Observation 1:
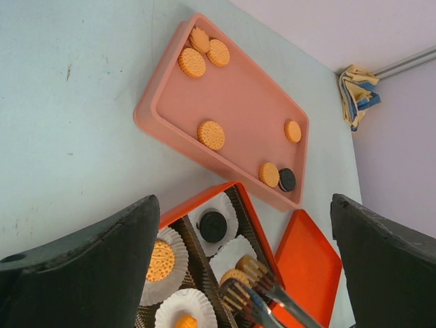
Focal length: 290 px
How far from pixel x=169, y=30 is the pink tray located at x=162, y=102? About 13.8cm, straight-line.
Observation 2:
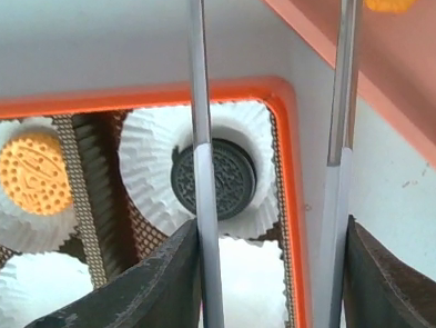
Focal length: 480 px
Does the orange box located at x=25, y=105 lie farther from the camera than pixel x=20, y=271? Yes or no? no
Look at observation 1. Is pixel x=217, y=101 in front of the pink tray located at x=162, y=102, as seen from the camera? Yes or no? no
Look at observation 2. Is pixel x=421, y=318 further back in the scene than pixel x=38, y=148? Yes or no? no
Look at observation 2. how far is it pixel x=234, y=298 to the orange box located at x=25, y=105 About 15.7cm.
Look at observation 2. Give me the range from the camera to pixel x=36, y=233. 30.3cm or so.
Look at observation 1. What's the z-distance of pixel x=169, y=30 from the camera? Close to 48.4cm.
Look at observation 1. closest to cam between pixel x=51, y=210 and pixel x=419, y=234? Pixel x=419, y=234 is in front.
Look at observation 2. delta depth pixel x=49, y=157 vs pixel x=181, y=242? By about 15.7cm.
